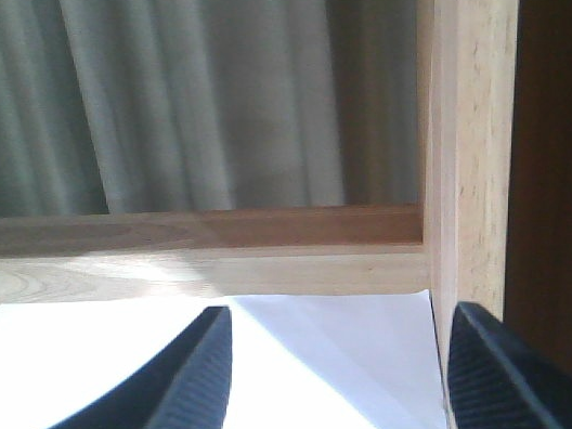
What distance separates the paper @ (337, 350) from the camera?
About 33.6 cm.
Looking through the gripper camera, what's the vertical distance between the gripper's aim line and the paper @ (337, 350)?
Nudge it 13.2 cm down.
